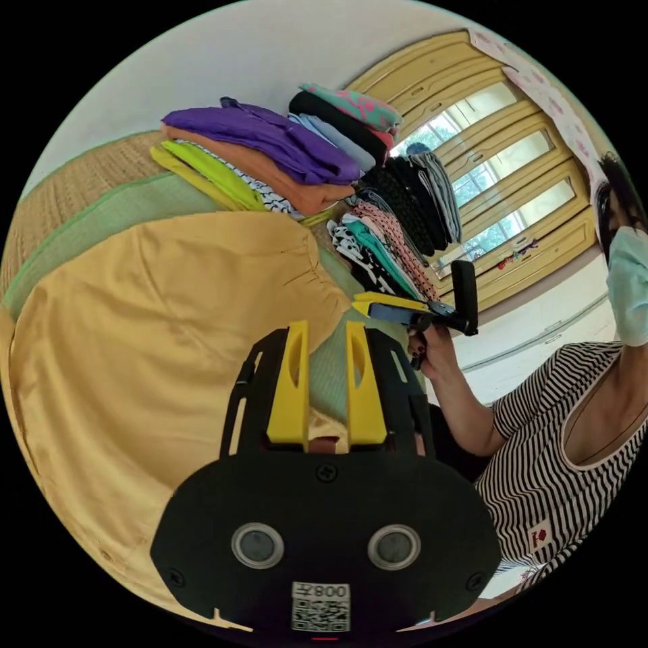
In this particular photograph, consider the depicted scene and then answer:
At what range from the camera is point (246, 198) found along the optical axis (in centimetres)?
26.5

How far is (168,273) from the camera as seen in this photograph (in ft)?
0.562

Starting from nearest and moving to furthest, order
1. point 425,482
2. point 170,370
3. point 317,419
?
point 425,482, point 170,370, point 317,419

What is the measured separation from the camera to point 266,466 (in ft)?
0.157

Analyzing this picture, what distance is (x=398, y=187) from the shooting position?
1.865 ft

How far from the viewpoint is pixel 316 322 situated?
29.2 cm

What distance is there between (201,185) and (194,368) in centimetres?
32.9

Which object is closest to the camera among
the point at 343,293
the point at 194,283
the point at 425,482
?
the point at 425,482

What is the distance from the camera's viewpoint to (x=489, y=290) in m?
1.156

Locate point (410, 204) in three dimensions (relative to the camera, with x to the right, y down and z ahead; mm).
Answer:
(322, -475, 590)

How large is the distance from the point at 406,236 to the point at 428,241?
9.7 cm

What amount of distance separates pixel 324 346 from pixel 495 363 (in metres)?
2.086

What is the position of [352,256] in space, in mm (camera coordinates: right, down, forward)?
(62, -173, 430)

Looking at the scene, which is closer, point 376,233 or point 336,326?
point 336,326

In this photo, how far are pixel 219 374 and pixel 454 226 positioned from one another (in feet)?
2.888

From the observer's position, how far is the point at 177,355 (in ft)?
0.508

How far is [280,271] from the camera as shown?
27.9 cm

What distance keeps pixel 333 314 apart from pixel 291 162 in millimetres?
250

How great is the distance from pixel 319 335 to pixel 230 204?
0.904 feet

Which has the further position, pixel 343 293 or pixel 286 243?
pixel 343 293

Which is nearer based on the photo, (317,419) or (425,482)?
(425,482)

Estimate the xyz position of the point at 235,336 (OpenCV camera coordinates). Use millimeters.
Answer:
(-102, 7, 201)

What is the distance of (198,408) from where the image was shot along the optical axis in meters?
0.150
